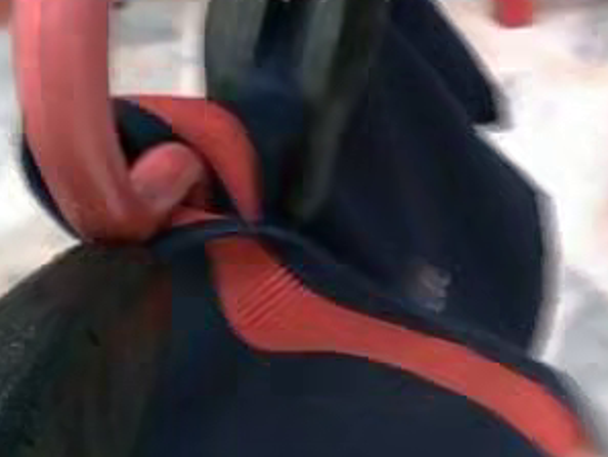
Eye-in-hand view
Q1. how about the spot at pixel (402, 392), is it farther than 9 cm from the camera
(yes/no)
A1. Yes.

